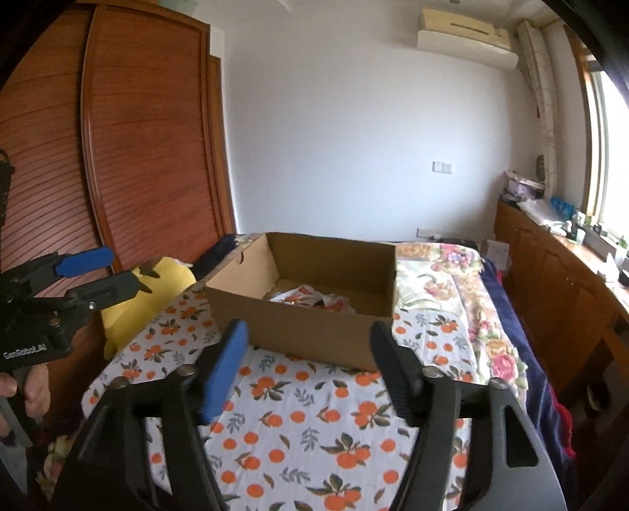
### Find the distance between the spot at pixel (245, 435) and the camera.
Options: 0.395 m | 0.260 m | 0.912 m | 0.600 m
0.260 m

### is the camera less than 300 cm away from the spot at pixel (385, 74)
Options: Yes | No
Yes

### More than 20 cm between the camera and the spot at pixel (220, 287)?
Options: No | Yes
Yes

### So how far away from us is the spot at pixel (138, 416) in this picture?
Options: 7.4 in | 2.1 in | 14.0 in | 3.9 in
2.1 in

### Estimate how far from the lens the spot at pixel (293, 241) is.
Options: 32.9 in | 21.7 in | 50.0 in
21.7 in

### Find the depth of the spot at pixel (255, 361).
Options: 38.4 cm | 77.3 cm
38.4 cm

